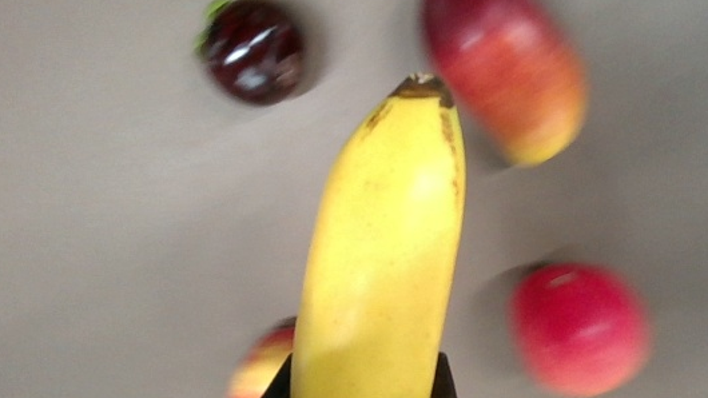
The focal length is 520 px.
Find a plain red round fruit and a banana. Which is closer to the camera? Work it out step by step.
Plain red round fruit: pixel (581, 330), depth: about 28.9 cm
Banana: pixel (390, 210), depth: about 11.5 cm
Depths: 11.5 < 28.9
Closer to the camera: banana
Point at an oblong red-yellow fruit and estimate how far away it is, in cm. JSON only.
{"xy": [509, 66], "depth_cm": 25.9}
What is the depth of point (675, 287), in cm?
34.6
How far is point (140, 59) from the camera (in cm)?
32.7
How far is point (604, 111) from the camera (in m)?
0.318
